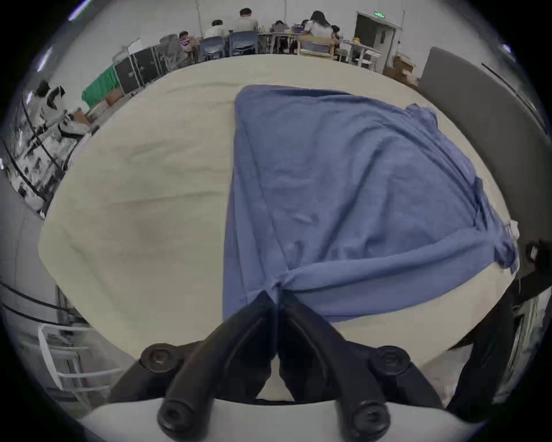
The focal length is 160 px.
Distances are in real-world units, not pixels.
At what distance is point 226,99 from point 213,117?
8.0 cm

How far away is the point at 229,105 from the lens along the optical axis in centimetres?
26.6

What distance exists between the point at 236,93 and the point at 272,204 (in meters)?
0.306

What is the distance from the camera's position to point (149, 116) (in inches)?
10.78

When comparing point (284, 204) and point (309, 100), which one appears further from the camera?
point (309, 100)

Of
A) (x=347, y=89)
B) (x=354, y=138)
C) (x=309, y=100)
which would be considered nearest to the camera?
(x=354, y=138)

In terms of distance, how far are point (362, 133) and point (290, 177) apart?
7.01 inches

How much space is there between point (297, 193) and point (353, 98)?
0.996 feet

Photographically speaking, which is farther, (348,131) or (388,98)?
(388,98)

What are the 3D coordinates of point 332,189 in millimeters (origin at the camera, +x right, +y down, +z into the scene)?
(74, -43, 206)

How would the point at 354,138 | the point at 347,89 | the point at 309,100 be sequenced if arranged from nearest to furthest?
the point at 354,138 < the point at 309,100 < the point at 347,89

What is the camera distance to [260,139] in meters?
0.229

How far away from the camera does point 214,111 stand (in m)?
0.255

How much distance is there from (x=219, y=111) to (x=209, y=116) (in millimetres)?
22

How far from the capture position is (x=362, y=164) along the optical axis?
8.42 inches

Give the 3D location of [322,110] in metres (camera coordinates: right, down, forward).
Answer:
(0.092, -0.220, 0.268)

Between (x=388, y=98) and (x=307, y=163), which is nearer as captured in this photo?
(x=307, y=163)

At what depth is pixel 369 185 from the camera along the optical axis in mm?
206

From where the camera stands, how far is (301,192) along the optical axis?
208 mm

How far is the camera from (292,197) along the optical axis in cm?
20.6

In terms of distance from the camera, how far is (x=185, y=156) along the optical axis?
20.9 cm

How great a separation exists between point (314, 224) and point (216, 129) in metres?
0.214

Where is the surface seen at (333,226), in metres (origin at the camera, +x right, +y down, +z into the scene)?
(0.069, 0.005, 0.189)
